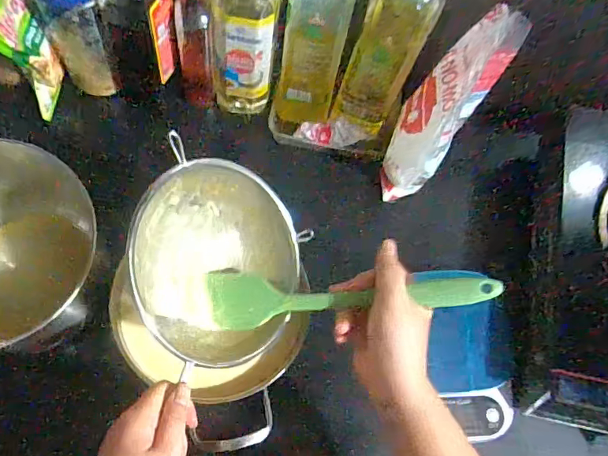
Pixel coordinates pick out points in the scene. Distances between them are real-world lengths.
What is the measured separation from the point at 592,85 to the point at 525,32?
0.100m

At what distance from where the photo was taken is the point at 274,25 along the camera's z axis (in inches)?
22.47

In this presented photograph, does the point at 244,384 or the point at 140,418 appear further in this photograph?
the point at 244,384

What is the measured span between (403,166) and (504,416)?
1.047 feet

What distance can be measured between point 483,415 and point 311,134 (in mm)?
409

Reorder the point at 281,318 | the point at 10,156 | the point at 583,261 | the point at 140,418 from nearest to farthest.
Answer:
the point at 140,418, the point at 281,318, the point at 10,156, the point at 583,261

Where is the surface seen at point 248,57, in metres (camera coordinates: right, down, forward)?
(-0.073, -0.196, 0.586)

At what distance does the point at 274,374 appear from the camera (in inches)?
18.34

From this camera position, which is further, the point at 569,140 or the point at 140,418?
the point at 569,140

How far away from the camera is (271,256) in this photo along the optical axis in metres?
0.467

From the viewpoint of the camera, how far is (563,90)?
0.619 meters

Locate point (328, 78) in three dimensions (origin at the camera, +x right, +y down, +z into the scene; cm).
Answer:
(2.3, -17.7, 61.6)

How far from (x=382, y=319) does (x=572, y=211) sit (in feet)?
1.106

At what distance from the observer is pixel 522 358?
1.983 ft

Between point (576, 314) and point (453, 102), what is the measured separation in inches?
11.19

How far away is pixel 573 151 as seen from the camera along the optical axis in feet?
2.006

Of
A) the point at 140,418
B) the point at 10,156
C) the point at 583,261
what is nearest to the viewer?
the point at 140,418

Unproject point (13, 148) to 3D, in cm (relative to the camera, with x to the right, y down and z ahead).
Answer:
(-34.8, -9.3, 53.4)

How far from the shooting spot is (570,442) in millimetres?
581

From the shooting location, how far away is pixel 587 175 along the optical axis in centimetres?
60.5

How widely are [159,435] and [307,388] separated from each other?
7.19 inches

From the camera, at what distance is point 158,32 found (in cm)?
55.6

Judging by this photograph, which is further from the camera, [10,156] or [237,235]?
[10,156]
